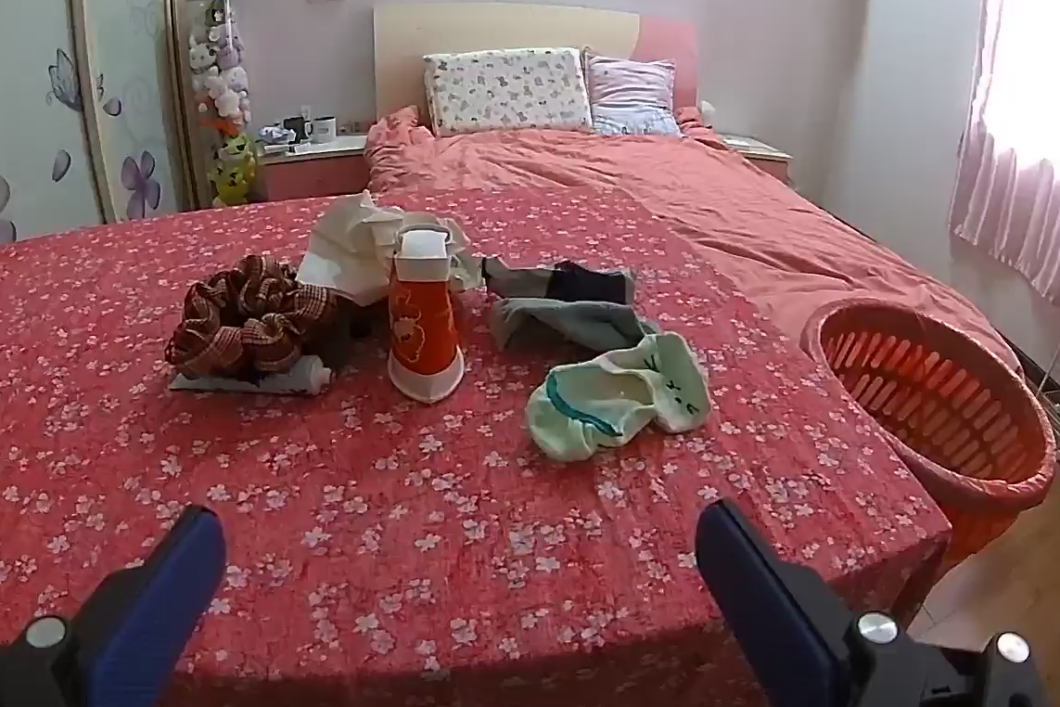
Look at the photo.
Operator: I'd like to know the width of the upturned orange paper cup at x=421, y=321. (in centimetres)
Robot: About 3.9 centimetres
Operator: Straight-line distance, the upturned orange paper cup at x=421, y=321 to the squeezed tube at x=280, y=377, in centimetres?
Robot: About 9.1 centimetres
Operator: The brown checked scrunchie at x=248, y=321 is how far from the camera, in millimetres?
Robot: About 345 millimetres
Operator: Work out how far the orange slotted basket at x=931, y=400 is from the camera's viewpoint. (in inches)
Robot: About 17.9 inches
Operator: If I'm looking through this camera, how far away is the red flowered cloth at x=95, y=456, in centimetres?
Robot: About 27.6 centimetres
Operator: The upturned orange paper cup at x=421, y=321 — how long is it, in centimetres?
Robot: About 11.1 centimetres
